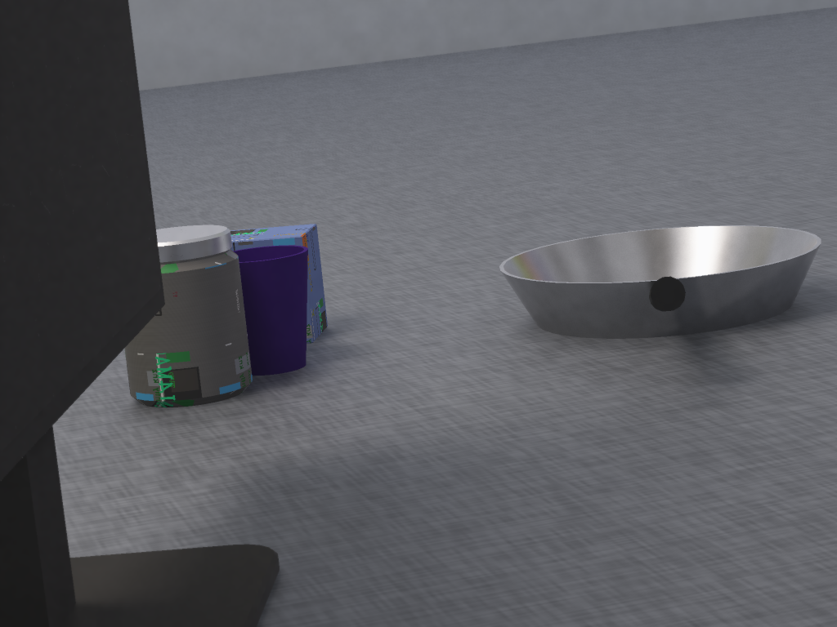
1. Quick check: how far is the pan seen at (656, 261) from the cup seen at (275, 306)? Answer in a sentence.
A string stretched from the pan seen at (656, 261) to the cup seen at (275, 306) would measure 0.35 m.
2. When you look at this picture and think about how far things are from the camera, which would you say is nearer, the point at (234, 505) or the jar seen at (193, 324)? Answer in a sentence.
Out of the point at (234, 505) and the jar seen at (193, 324), closest to the camera is the point at (234, 505).
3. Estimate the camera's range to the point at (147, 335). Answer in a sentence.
From the lens, the point at (147, 335) is about 1.56 m away.
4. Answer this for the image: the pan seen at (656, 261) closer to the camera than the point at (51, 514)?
no
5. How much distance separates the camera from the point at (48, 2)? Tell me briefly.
The camera depth at the point at (48, 2) is 1.11 m.
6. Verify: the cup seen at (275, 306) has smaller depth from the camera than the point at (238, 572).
no
